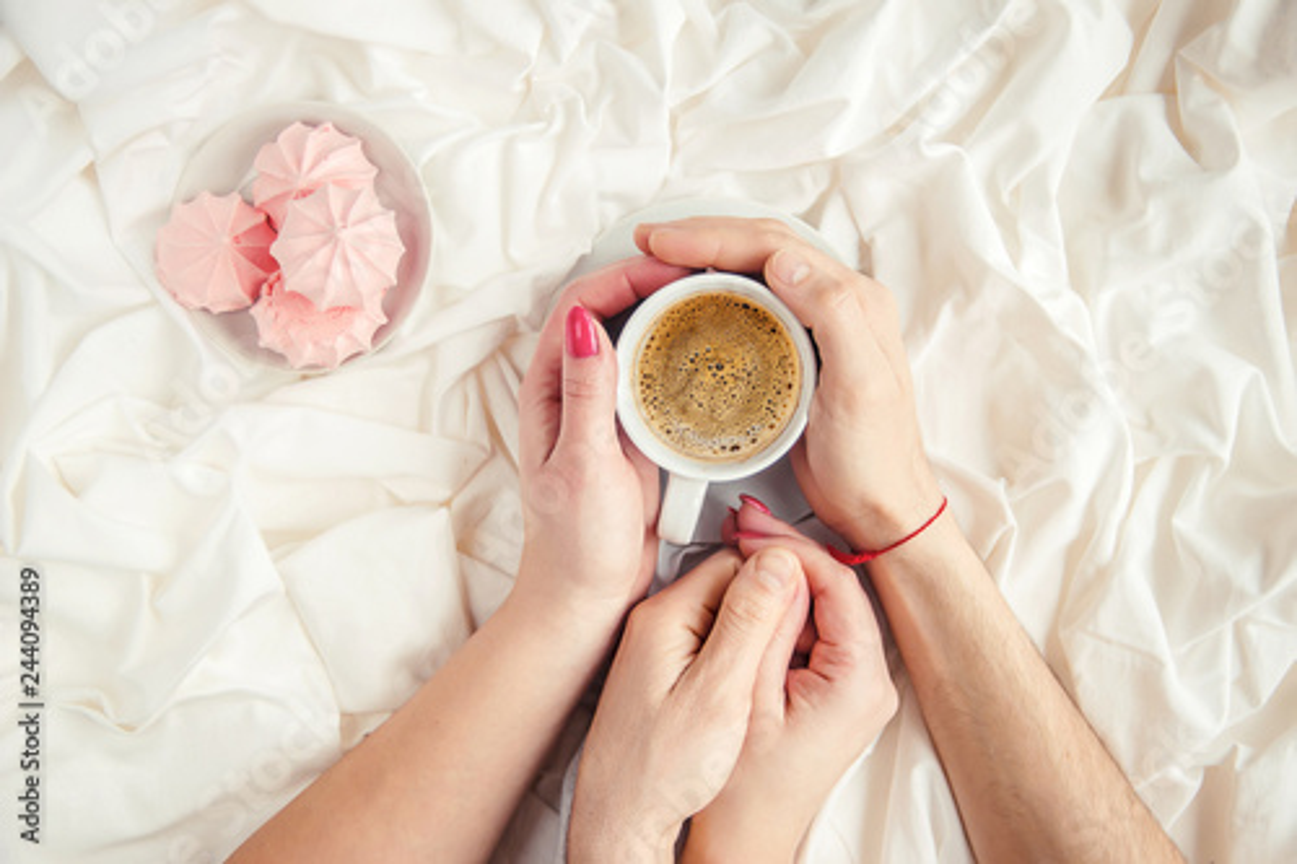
The pink meringue cookie at (x=312, y=328) is at a depth of 0.562 m.
The distance of the red string bracelet at (x=893, y=546) from the pink meringue cookie at (x=312, y=328) is about 0.269 m.
Straight-line distance, the white coffee cup at (x=673, y=457) to the surface at (x=870, y=426): 0.084 m.
From where the picture was taken, the white coffee cup at (x=673, y=457) is about 0.520 m away.
